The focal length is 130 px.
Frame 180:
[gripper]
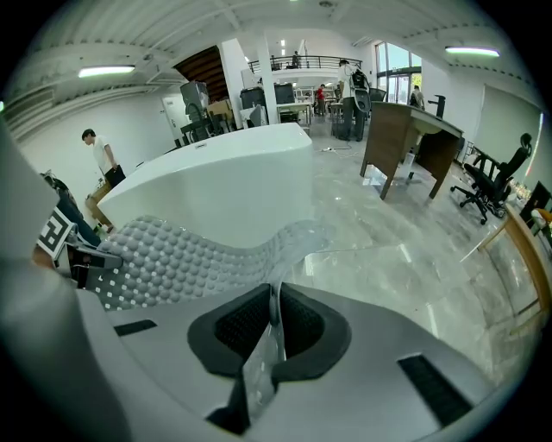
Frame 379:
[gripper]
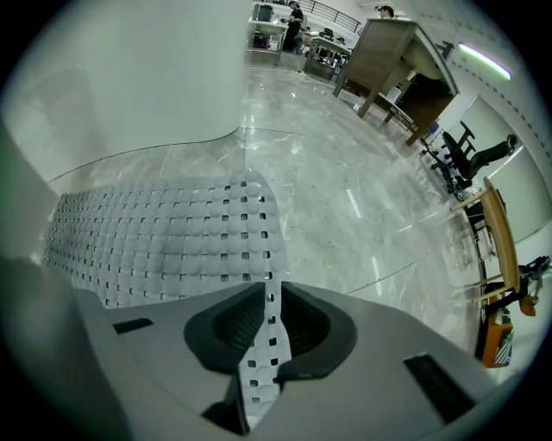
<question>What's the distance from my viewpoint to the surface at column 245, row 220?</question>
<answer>Approx. 18.6 centimetres.</answer>
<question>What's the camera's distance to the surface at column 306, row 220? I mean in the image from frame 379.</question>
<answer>Approx. 21.1 centimetres.</answer>
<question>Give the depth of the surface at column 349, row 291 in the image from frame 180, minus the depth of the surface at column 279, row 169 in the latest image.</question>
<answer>26.2 centimetres.</answer>
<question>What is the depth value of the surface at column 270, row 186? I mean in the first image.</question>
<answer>Approx. 35.8 centimetres.</answer>
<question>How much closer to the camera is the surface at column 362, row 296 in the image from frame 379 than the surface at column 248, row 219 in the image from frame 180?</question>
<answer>28.9 centimetres.</answer>
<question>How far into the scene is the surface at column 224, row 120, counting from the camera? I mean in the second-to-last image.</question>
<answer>Approx. 251.5 centimetres.</answer>
